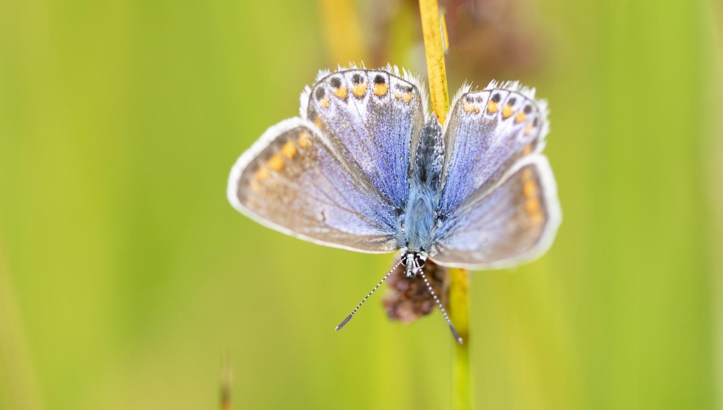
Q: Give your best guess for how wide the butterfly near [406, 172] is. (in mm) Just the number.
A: 28
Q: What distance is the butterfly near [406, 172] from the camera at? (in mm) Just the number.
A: 90
